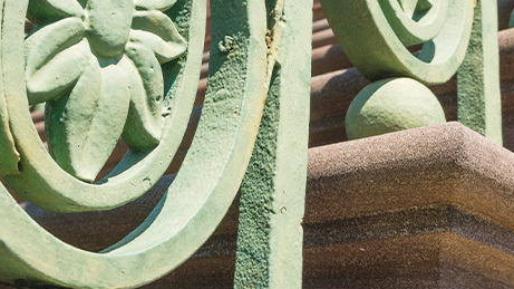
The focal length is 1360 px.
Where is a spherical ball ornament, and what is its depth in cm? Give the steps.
Location: (393, 108)
Edge pixels: (347, 117), (438, 99)
Apparent size = √((438 − 347)² + (117 − 99)²) = 93 px
Real size ≈ 5.9 cm
Distance from the camera = focal length × real size ÷ apparent size = 1360 × 5.9 ÷ 93 = 86.3 cm
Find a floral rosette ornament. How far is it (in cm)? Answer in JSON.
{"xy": [103, 26], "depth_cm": 67.4}
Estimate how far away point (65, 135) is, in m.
0.660
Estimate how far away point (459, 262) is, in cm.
80.4
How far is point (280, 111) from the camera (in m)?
0.751
